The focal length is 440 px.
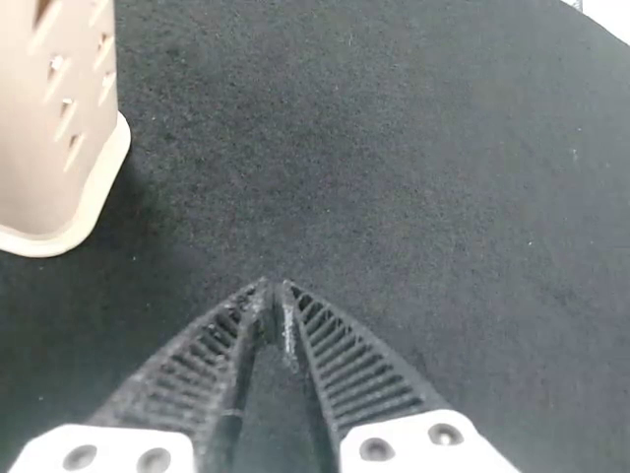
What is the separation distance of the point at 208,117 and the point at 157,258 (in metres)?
0.074

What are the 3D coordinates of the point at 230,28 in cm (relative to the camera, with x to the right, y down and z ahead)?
(-5.1, -11.0, 23.6)

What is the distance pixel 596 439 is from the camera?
204mm

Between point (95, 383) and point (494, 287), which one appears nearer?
point (95, 383)

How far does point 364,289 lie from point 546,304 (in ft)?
0.325

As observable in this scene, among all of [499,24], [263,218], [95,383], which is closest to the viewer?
[95,383]

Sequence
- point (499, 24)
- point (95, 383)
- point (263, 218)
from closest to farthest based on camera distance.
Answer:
point (95, 383) < point (263, 218) < point (499, 24)

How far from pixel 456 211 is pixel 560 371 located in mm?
91

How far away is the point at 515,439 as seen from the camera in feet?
0.632

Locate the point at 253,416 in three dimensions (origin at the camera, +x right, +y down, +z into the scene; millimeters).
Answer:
(-27, 67, 166)

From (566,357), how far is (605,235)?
0.282 ft

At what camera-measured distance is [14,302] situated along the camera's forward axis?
15.7cm

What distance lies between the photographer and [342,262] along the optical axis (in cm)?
20.1

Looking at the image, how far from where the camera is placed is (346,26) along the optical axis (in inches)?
10.35

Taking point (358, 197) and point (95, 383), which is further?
point (358, 197)

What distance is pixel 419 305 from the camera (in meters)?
0.204

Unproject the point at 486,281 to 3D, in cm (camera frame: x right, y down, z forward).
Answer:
(7.9, 2.2, 22.1)

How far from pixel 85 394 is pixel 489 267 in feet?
0.604

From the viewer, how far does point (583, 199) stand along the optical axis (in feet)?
0.870

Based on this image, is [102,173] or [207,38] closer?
[102,173]

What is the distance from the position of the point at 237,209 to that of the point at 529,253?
153 millimetres

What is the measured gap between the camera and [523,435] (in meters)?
0.195

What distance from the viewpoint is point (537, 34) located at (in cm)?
32.0
